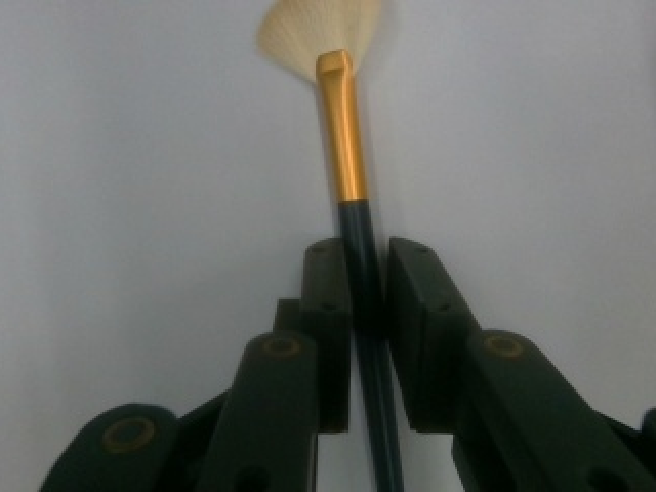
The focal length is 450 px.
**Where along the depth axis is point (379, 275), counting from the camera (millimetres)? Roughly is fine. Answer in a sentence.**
The camera is separated from point (379, 275) by 96 mm.

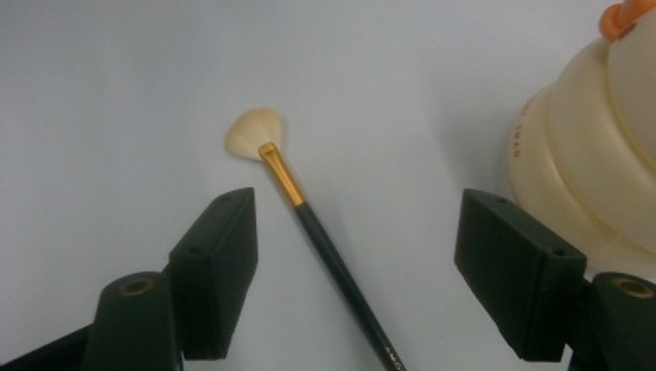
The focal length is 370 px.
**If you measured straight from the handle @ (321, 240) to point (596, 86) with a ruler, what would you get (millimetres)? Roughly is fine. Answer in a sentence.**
distance from the handle @ (321, 240) to point (596, 86) is roughly 124 mm

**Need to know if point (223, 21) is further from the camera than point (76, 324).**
Yes

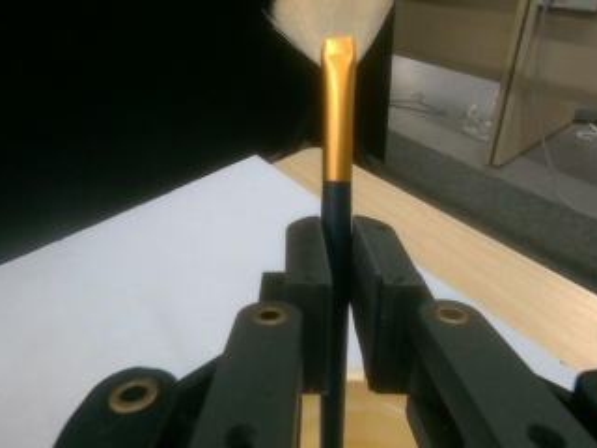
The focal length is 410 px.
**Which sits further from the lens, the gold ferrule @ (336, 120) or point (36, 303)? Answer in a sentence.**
Seen from the camera, of point (36, 303) and the gold ferrule @ (336, 120) the further one is point (36, 303).

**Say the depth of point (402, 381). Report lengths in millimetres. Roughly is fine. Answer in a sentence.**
Point (402, 381) is at a depth of 78 mm.

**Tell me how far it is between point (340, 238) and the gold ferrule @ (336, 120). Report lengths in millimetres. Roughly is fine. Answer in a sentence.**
The direct distance between point (340, 238) and the gold ferrule @ (336, 120) works out to 25 mm.

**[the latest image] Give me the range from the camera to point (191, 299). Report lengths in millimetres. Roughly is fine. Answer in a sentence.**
The estimated depth of point (191, 299) from the camera is 348 mm.

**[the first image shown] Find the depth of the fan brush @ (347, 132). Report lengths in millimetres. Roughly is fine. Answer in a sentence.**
The distance between the camera and the fan brush @ (347, 132) comes out to 105 mm.

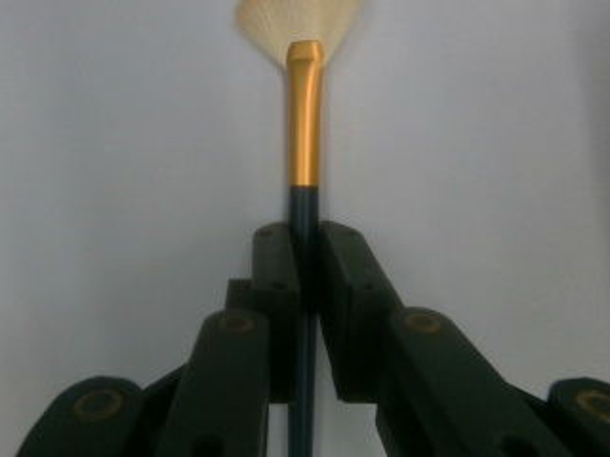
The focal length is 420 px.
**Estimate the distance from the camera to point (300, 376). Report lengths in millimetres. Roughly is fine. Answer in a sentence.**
Along the camera's viewing axis, point (300, 376) is 95 mm out.

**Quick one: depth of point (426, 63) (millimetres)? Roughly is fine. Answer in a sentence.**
Point (426, 63) is at a depth of 113 mm.

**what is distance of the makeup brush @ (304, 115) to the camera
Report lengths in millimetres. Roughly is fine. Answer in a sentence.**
Looking through the camera, the makeup brush @ (304, 115) is about 99 mm away.

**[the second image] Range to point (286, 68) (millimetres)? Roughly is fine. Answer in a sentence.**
The distance between the camera and point (286, 68) comes out to 205 mm.

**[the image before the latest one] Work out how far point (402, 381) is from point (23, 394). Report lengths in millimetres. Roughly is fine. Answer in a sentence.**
Point (402, 381) and point (23, 394) are 319 mm apart.

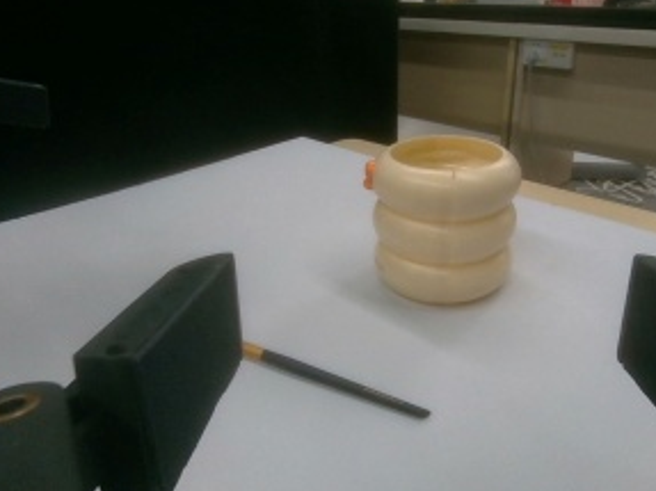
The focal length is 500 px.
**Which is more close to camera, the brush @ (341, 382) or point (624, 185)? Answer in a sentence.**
In the comparison between the brush @ (341, 382) and point (624, 185), the closer to the camera is the brush @ (341, 382).

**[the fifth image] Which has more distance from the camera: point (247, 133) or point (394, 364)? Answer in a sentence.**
Given point (394, 364) and point (247, 133), the farther one from the lens is point (247, 133).

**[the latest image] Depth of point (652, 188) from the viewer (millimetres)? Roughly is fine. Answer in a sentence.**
The distance between the lens and point (652, 188) is 2152 mm.

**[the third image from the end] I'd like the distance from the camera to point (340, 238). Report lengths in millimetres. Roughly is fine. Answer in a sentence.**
Point (340, 238) has a depth from the camera of 89 mm.

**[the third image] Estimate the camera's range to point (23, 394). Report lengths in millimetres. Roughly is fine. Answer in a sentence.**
The distance between the lens and point (23, 394) is 291 mm.

